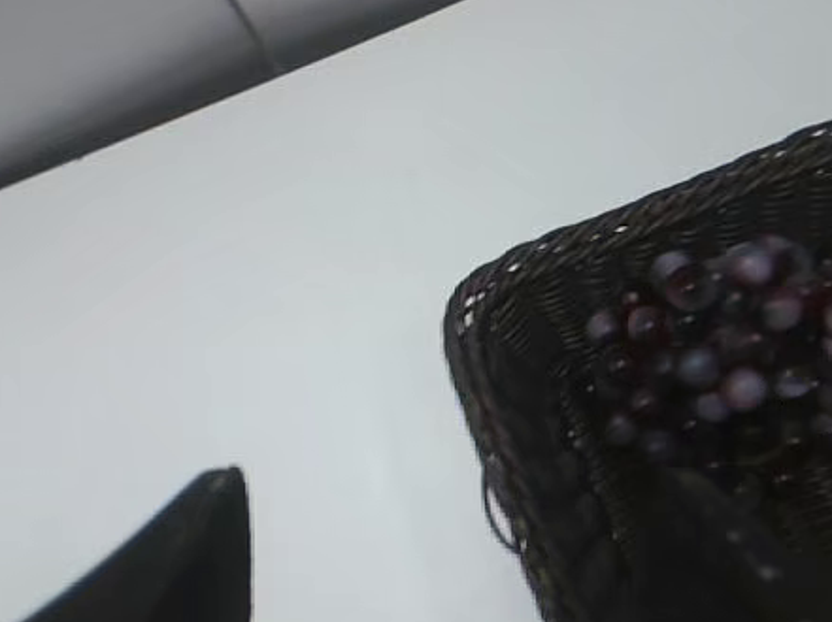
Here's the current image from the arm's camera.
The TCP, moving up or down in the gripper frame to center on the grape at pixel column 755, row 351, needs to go 0.088 metres down.
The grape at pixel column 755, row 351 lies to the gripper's right.
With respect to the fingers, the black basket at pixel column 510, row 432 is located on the right.
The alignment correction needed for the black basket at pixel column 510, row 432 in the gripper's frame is 0.028 metres to the right and 0.101 metres down.
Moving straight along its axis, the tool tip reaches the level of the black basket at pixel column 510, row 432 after 0.207 metres.
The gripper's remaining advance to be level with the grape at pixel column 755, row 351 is 0.251 metres.
